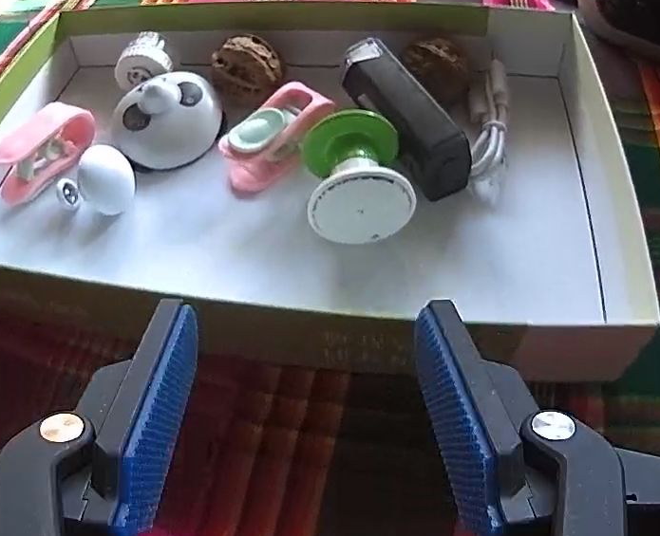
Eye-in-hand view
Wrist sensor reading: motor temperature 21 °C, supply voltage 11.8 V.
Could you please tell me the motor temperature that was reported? The reported motor temperature is 21 °C.
How far does the camera sit from the surface at (438,249)? 19 centimetres.
Determine whether the box seen at (624,195) or the surface at (575,486) is closer to the camera. The surface at (575,486).
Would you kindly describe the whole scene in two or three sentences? A shallow open box with a white interior sits on a colourful plaid cloth. Inside are two pink clips, two brown walnut-like objects, a black block-shaped item, a coiled white cable, a green and white spool-like piece and several white objects. The two black gripper fingers with blue ridged pads are in the foreground.
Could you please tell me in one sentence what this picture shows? A robot gripper with blue textured pads faces a shallow box holding an assortment of small objects on a plaid cloth.
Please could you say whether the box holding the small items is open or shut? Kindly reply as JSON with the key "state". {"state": "open"}
How far away does the surface at (468,66) sit from the point where this was shot? 22 centimetres.
